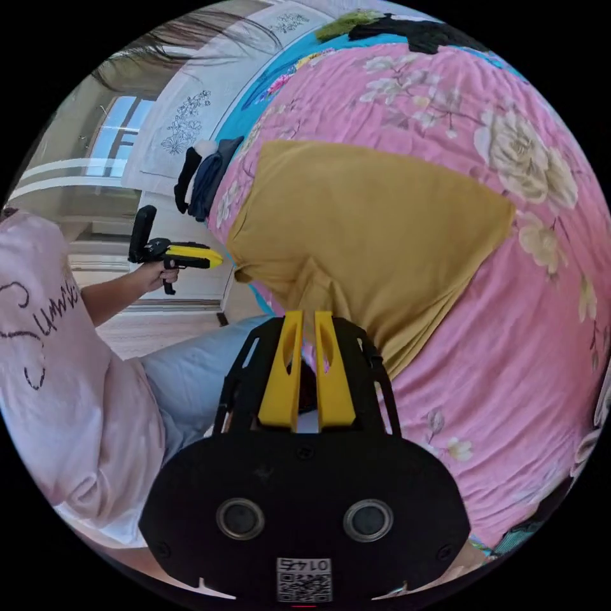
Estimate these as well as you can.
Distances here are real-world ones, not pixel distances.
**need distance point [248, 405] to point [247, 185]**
Around 458mm

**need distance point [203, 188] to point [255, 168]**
Around 341mm

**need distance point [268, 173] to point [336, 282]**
Around 272mm

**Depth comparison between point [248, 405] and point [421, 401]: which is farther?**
Point [421, 401]

